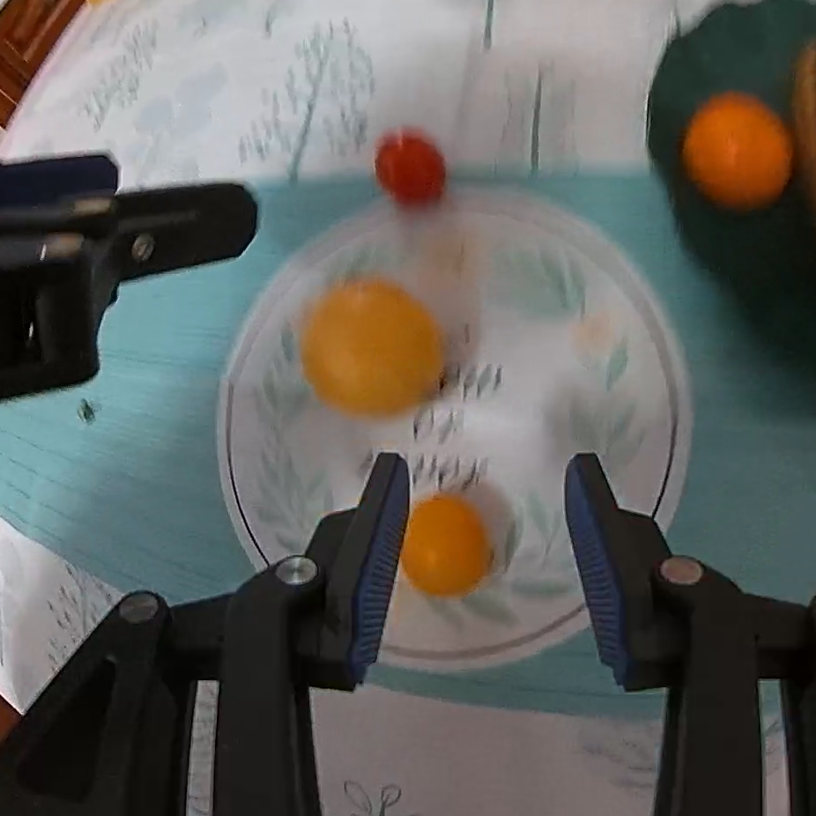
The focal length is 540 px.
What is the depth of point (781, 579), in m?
0.166
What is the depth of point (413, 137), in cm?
22.4
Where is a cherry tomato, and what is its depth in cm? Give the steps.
Position in the image: (407, 160)
Edge pixels: (375, 171), (444, 163)
Size in pixels = sqrt((444 - 375)^2 + (171 - 163)^2) = 69 px
Real size: about 3.0 cm
Distance = focal length * real size / size in pixels = 540 * 3.0 / 69 = 23.5 cm
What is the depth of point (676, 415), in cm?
19.4
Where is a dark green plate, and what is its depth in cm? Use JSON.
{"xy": [770, 256], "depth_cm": 19.2}
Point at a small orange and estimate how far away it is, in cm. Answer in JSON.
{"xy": [736, 152], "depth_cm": 18.4}
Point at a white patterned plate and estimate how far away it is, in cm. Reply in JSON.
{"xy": [564, 355], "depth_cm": 20.9}
